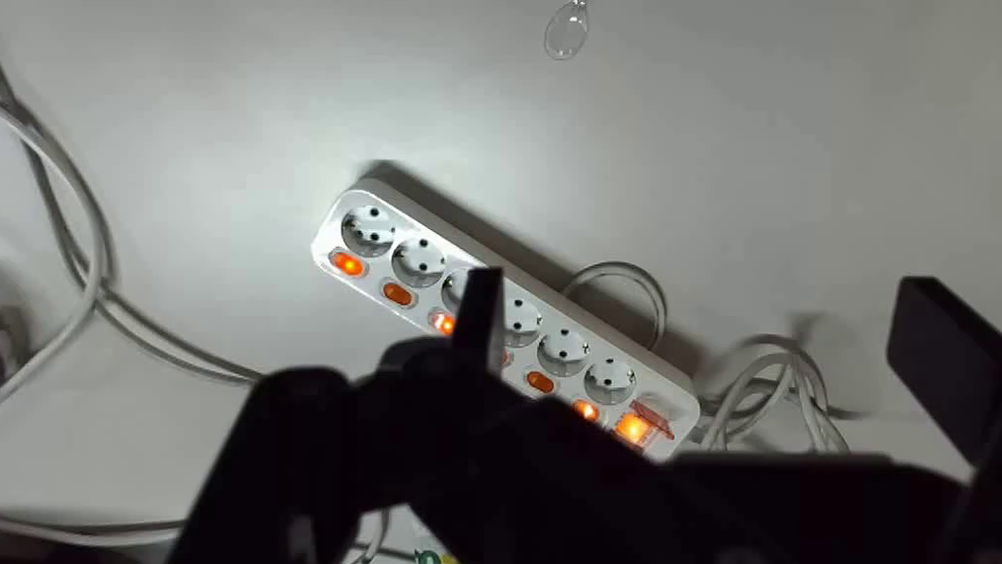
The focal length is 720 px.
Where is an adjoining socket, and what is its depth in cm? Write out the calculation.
Pixel: (367, 224)
Endpoints: (351, 211), (385, 252)
Size in the image = √((385 − 351)² + (252 − 211)²) = 53 px
Real size ≈ 3.9 cm
Distance = focal length × real size ÷ size in the image = 720 × 3.9 ÷ 53 = 53.0 cm
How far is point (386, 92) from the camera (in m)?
0.523
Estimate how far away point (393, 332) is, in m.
0.583
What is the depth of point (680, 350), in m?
0.589
